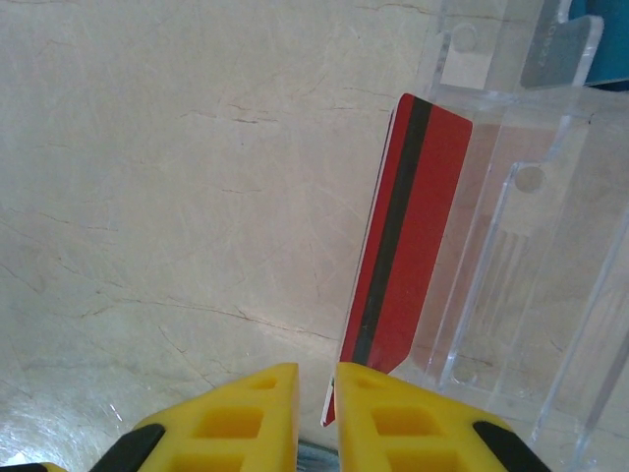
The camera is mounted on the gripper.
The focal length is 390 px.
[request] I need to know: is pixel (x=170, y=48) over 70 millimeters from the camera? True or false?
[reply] true
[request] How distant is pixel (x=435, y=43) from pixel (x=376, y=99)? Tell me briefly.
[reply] Looks like 24 millimeters.
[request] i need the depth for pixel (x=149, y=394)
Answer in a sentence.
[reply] That's 190 millimeters.
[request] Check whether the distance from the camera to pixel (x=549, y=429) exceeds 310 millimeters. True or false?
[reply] false
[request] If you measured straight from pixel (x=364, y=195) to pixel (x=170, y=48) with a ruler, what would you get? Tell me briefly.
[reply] ~92 millimeters
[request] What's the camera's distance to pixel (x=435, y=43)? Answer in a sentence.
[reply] It's about 121 millimeters away.
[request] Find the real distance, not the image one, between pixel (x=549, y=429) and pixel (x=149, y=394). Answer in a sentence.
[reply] They're about 175 millimeters apart.
